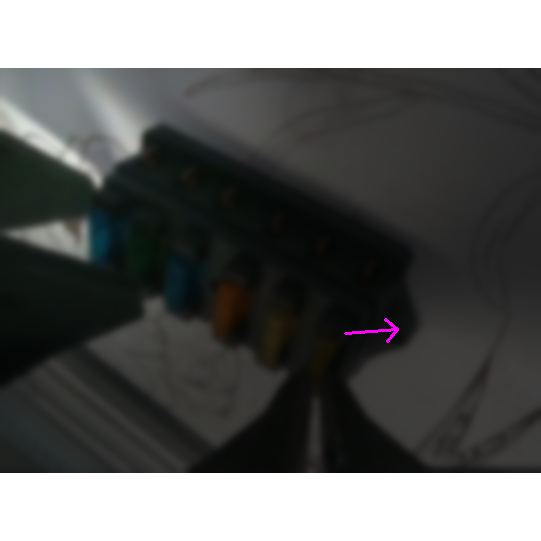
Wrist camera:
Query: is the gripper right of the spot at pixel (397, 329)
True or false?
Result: false
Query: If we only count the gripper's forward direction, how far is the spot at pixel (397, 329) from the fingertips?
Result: 22 millimetres
